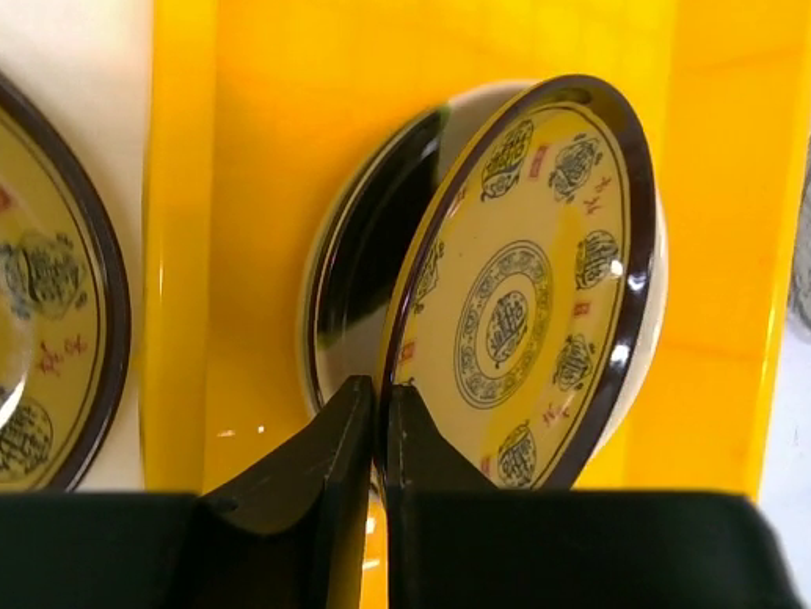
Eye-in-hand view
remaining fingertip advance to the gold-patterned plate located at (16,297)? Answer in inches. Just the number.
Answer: 0.9
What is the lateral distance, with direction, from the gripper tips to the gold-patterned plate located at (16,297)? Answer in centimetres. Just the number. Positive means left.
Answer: 9.4
